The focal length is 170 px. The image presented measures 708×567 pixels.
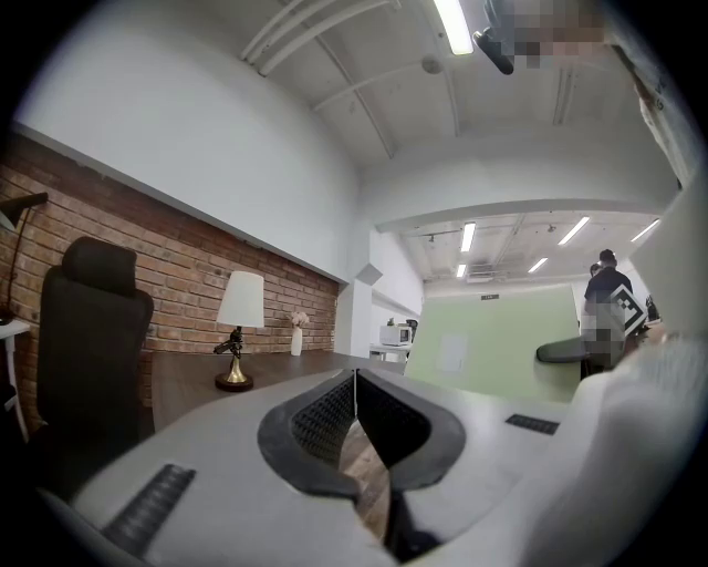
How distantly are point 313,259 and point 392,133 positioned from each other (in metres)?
2.080

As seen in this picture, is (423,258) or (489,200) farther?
(423,258)

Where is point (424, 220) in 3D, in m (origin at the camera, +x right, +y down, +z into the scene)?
(0.792, -0.714, 1.756)

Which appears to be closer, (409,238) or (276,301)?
(276,301)

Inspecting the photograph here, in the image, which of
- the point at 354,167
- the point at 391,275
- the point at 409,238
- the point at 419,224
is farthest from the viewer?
the point at 409,238

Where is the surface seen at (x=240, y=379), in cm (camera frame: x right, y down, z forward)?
(-38.9, 32.7, 45.8)

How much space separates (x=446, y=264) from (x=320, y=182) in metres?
4.973

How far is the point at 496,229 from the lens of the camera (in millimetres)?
3176

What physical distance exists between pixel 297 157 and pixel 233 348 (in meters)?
1.449

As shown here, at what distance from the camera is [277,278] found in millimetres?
1148

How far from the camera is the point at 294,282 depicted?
1.291 metres

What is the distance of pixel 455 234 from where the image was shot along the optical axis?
3.502 m

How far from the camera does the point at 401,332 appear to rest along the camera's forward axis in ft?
6.890

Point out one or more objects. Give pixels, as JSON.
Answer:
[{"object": "green board", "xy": [498, 349]}]

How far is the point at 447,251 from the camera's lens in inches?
170.45

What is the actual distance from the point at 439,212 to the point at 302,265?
1.476m

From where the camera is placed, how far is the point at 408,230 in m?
3.507

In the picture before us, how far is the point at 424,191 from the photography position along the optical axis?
1.680m
